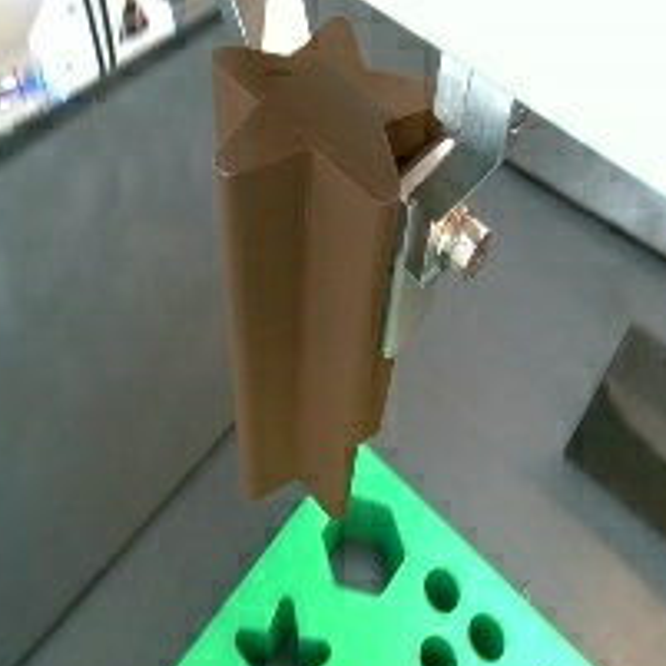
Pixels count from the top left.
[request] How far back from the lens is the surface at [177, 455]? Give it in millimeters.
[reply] 393 mm.
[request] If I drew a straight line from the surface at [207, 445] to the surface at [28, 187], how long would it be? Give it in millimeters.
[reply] 187 mm.
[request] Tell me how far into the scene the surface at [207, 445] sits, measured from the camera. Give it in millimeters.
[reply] 408 mm.
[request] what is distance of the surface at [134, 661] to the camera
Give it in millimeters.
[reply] 331 mm.
